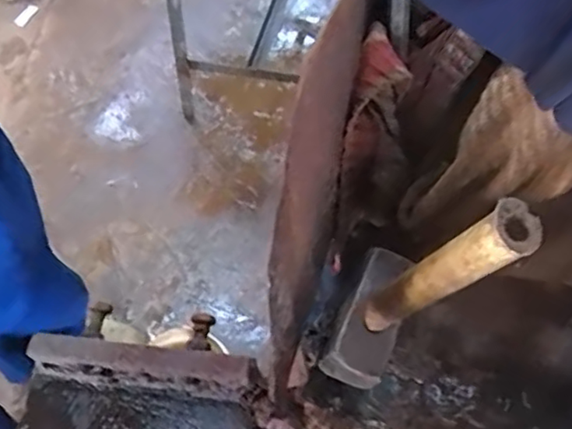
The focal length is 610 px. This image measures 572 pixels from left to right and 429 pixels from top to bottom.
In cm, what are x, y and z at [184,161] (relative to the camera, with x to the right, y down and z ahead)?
(-24.1, -12.5, 144.2)

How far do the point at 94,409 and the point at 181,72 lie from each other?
40.33 inches

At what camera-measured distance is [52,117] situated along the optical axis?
4.998 feet

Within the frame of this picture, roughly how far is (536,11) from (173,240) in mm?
1205

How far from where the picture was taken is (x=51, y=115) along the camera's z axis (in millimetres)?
1526

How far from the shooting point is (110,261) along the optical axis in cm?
130.3

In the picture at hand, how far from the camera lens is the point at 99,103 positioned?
4.942ft

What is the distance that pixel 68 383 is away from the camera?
0.459 m

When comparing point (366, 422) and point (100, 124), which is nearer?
point (366, 422)

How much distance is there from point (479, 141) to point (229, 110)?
3.796ft

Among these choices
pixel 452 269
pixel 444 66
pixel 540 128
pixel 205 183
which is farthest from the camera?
pixel 205 183

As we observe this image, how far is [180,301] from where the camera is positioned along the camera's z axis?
125.4 centimetres

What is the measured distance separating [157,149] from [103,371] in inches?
42.36

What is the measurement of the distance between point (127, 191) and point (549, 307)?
44.34 inches

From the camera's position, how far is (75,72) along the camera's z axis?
1.619 meters

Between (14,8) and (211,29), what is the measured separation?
54.5 centimetres

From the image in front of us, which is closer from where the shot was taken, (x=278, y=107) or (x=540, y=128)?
(x=540, y=128)

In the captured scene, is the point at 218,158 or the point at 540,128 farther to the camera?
the point at 218,158

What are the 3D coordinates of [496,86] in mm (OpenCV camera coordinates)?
(136, -82, 394)

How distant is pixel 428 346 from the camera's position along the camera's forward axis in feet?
1.557

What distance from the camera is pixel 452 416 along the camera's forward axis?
0.464 m

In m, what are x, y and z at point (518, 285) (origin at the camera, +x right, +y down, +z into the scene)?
(0.181, 0.055, 0.475)

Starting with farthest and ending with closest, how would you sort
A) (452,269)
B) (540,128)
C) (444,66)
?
(444,66) > (540,128) > (452,269)
